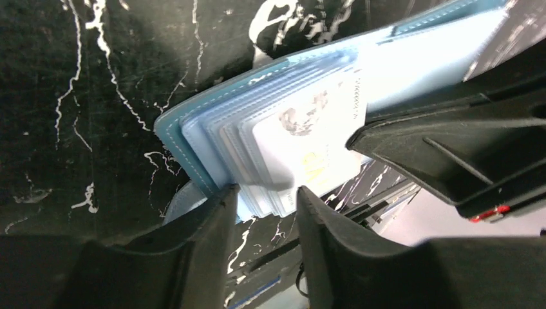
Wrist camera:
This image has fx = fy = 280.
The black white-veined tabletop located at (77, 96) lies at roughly 8.1 cm from the camera.
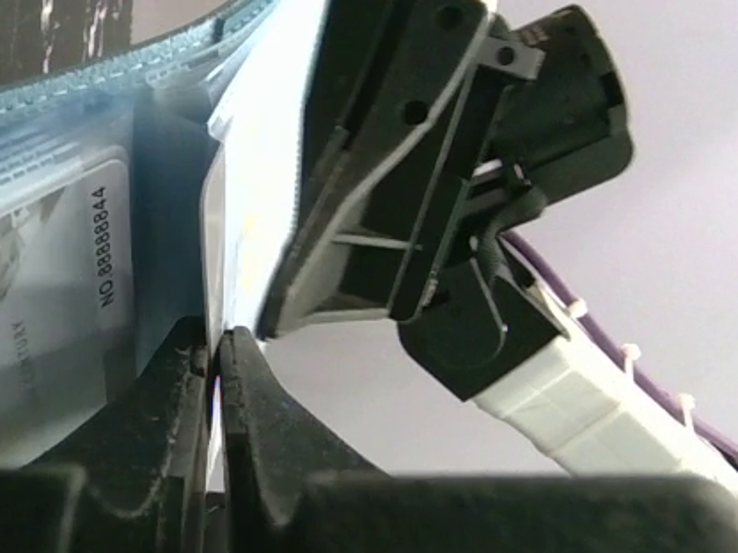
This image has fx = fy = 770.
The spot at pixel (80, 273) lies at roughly 11.5 cm from the camera.
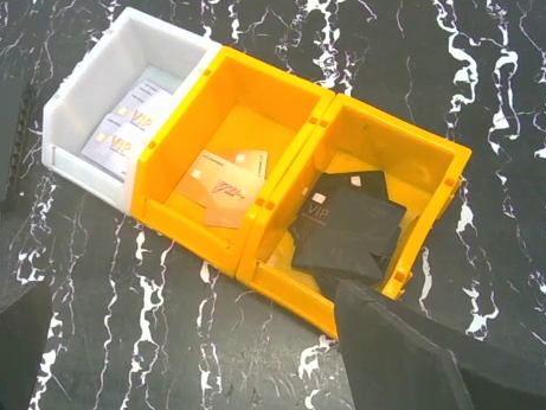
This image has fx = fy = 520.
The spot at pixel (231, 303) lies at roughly 47.2 cm from the camera.
